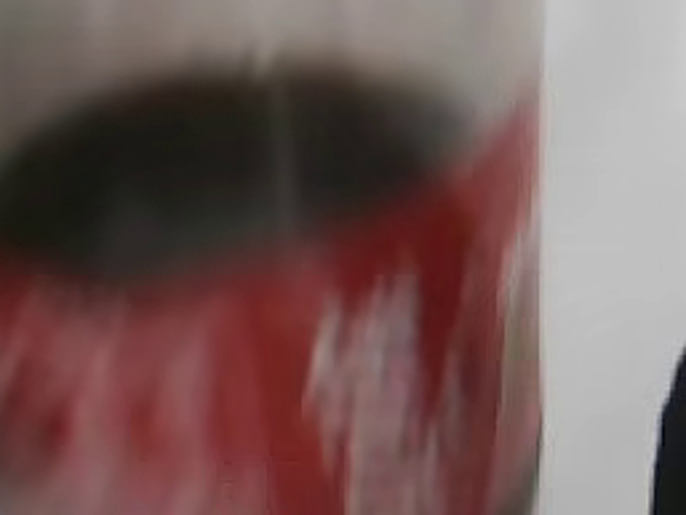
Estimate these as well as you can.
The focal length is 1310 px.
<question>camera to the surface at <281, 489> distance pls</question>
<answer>0.095 m</answer>
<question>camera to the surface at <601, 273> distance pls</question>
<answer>0.278 m</answer>
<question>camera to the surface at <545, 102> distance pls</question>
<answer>0.321 m</answer>
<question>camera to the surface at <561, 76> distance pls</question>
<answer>0.329 m</answer>
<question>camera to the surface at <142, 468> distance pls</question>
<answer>0.094 m</answer>
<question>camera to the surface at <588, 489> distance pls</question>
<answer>0.240 m</answer>
